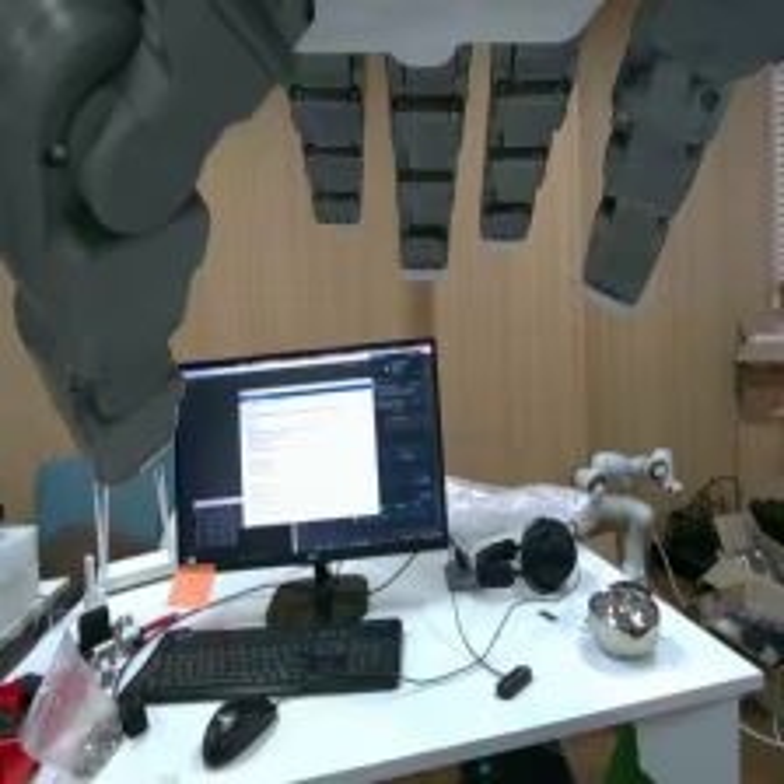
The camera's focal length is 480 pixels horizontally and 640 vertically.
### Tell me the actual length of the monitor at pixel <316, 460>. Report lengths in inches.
21.3 in

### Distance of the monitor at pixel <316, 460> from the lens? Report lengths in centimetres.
96.7 cm

